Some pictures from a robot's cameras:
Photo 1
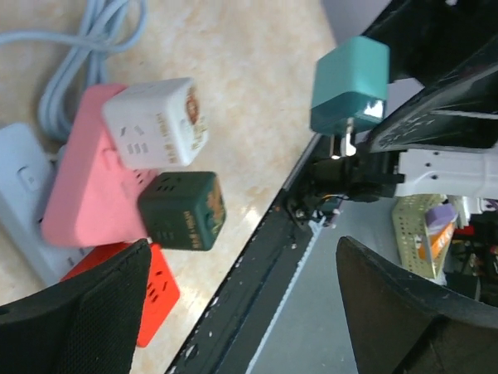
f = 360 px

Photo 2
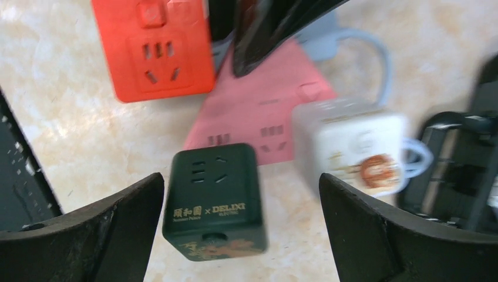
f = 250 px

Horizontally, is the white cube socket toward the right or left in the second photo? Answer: right
